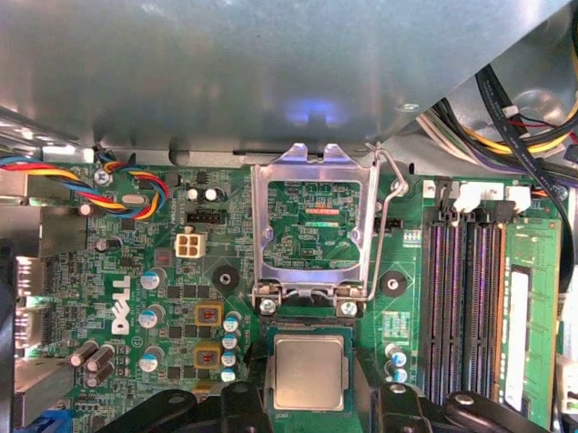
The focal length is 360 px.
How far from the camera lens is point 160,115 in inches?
4.36

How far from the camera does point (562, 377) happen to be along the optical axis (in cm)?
14.1

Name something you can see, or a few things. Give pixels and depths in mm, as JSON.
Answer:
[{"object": "green motherboard", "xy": [136, 269], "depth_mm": 161}, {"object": "cpu", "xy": [309, 370], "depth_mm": 153}]

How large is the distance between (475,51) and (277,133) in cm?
7.8

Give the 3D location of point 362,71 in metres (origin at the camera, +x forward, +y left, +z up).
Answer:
(0.073, -0.015, 0.030)

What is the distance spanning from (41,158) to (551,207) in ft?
0.774

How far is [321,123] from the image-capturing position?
0.376ft

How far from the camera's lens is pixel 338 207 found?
0.534 ft

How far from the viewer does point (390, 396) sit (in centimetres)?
10.5

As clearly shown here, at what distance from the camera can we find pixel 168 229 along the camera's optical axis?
16.2 cm

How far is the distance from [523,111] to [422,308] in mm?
108

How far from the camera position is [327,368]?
0.501ft

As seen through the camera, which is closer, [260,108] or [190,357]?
[260,108]

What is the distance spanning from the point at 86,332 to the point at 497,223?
189 millimetres

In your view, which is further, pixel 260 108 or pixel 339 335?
pixel 339 335

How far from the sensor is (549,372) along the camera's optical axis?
0.413ft

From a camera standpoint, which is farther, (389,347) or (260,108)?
(389,347)

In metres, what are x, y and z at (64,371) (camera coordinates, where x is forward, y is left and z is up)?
(0.152, 0.096, -0.066)
